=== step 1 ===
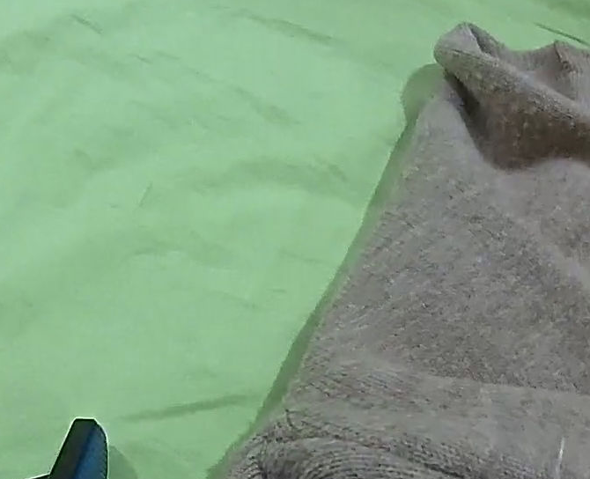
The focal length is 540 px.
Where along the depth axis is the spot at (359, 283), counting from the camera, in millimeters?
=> 127 mm
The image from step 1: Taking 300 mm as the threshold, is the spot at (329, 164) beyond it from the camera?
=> no
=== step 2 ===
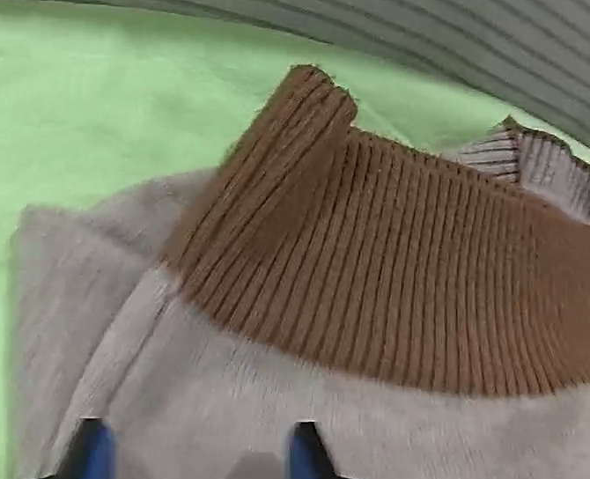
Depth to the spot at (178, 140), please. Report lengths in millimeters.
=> 179 mm
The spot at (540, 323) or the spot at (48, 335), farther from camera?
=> the spot at (540, 323)
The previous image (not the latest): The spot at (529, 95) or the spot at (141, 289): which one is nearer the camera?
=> the spot at (141, 289)
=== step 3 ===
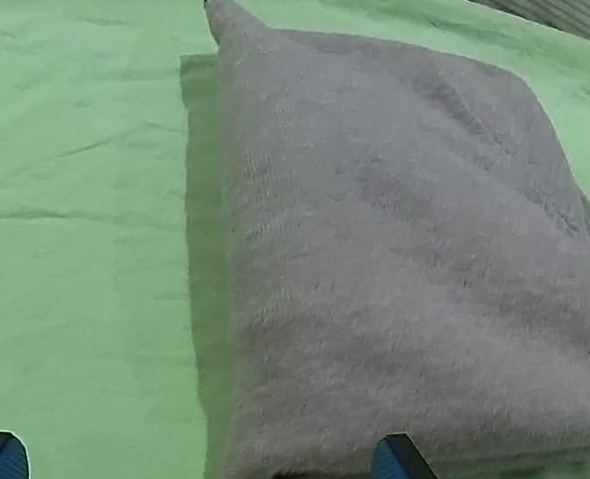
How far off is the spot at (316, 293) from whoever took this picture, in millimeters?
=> 196 mm
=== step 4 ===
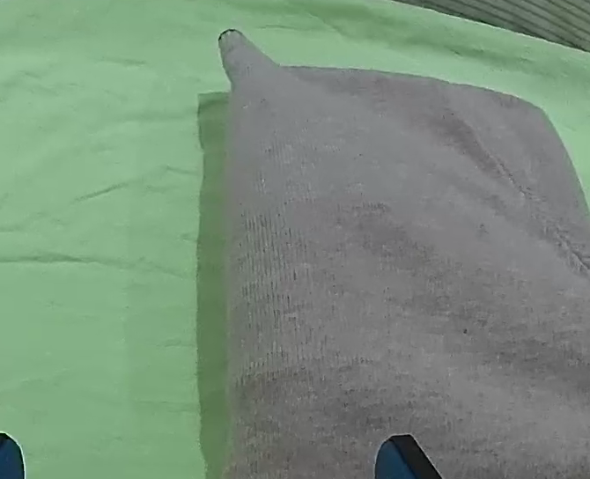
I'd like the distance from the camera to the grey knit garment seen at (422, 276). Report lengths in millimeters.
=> 224 mm
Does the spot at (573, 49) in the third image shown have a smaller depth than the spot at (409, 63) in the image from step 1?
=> no
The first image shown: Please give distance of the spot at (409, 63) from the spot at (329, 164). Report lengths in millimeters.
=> 58 mm
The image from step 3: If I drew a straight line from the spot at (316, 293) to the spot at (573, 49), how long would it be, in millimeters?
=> 442 mm
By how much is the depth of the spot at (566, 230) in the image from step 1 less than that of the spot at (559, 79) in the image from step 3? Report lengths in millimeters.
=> 315 mm
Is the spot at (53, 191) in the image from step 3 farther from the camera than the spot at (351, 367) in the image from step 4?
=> yes
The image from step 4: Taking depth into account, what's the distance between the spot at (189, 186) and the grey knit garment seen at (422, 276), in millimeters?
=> 165 mm
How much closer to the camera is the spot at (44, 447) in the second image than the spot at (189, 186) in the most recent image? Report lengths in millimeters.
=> 211 mm
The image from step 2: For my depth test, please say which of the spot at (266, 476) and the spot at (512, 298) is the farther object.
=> the spot at (512, 298)
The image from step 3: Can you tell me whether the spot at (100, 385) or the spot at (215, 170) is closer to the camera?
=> the spot at (100, 385)
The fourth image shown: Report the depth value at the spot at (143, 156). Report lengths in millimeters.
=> 343 mm
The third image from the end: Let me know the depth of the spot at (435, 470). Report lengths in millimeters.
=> 155 mm
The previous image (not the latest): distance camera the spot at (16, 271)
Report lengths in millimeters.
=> 241 mm
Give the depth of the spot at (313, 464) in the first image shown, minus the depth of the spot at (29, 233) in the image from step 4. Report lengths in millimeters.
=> -199 mm
